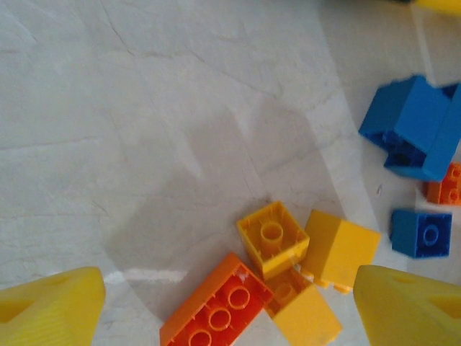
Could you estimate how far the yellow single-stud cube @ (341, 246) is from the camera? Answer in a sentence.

The yellow single-stud cube @ (341, 246) lies at roughly 0.166 m from the camera.

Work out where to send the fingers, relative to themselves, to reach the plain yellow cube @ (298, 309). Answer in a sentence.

The arm brings its fingertips to the plain yellow cube @ (298, 309) by translating the gripper 0.041 m right, 0.068 m down and 0.042 m forward.

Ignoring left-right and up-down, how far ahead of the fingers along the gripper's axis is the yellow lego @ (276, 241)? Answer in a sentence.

Ignoring sideways offset, the yellow lego @ (276, 241) is ahead of the fingertips along the gripper's pointing direction by 0.061 m.

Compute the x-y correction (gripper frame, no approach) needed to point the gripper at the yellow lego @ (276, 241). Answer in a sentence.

The in-plane displacement from the gripper axis to the yellow lego @ (276, 241) amounts to 0.028 m right and 0.034 m down.

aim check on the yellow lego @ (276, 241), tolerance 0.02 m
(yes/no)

No.

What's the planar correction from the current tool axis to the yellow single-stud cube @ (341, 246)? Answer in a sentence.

To center the yellow single-stud cube @ (341, 246) on the tool axis, the gripper moves 0.067 m right and 0.039 m down.

